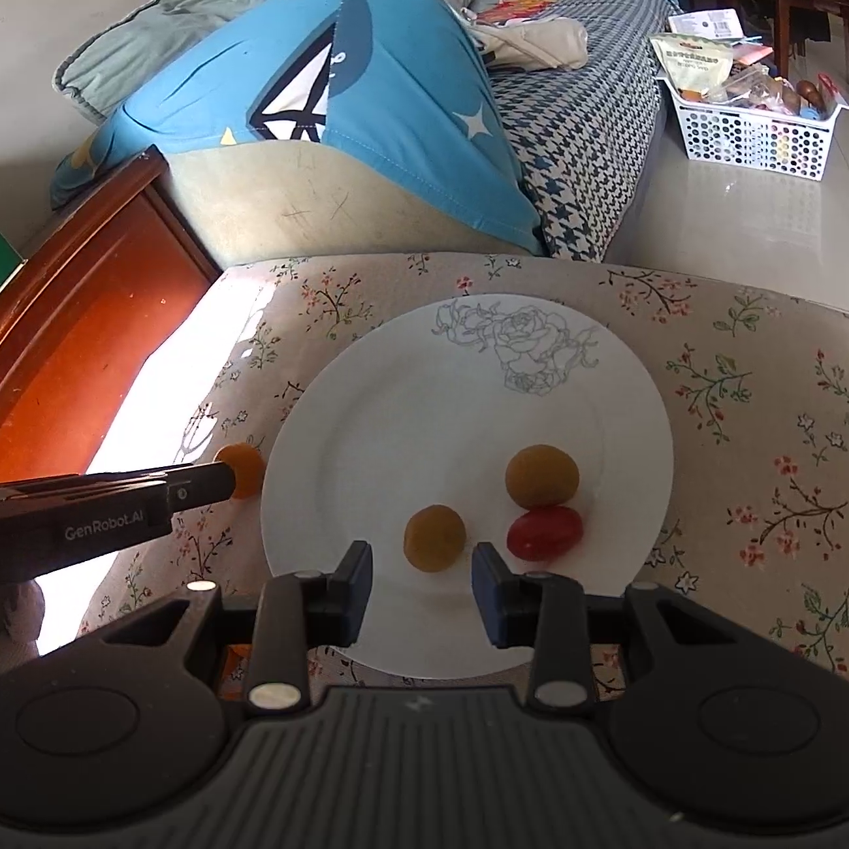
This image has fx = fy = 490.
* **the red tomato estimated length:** 31 millimetres.
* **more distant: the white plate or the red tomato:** The white plate.
